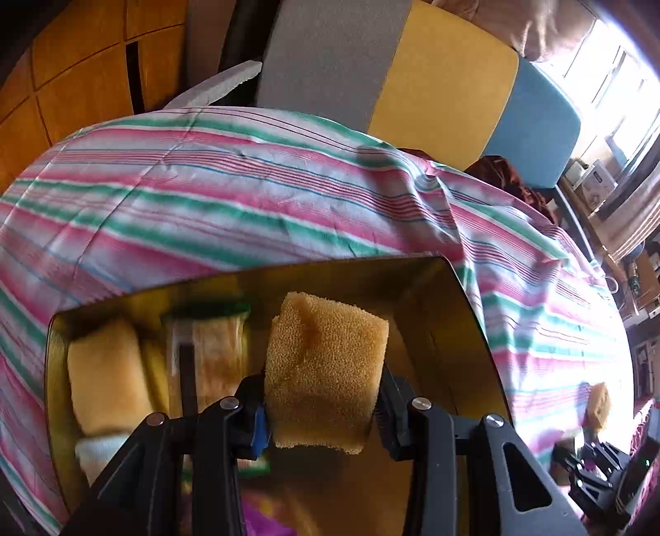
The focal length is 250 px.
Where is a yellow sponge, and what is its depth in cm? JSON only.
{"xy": [326, 349], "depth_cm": 8.6}
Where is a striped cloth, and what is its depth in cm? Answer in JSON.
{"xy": [159, 198], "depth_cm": 20.7}
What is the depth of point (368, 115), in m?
0.642
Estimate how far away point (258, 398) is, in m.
0.078
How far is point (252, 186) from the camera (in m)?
0.232
